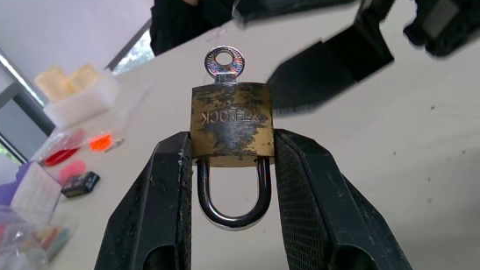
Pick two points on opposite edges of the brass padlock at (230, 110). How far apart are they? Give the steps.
True span ~ 5.8 cm
Edge pixels: (227, 46), (237, 229)
Span in the image = sqrt((237 - 227)**2 + (229 - 46)**2) = 183 px
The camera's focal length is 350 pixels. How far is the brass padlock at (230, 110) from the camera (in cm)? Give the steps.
Distance = focal length * true span / span in the image = 350 * 5.8 / 183 = 11.1 cm
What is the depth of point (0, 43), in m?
0.886
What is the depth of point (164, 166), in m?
0.075
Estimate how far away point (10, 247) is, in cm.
29.1
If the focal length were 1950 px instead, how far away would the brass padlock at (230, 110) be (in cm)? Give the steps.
Distance = focal length * true span / span in the image = 1950 * 5.8 / 183 = 61.8 cm
